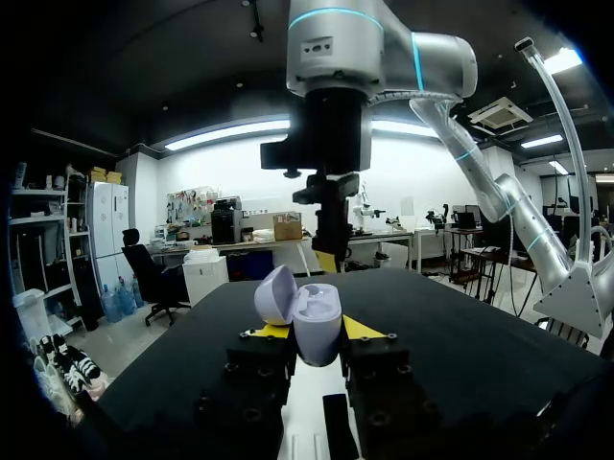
Depth to the surface at (257, 252), please.
Answer:
9.3 ft
Estimate the camera's range to the surface at (423, 272).
Answer:
10.2 ft
Range to the surface at (188, 198)?
Answer:
9.5 ft
In this picture, how far from the camera is the surface at (230, 151)?
Answer:
9.8 ft
what is distance of the surface at (260, 136) to the camera
Answer:
9.9 ft
Camera-to-surface at (394, 262) range?
Answer:
10.0 ft
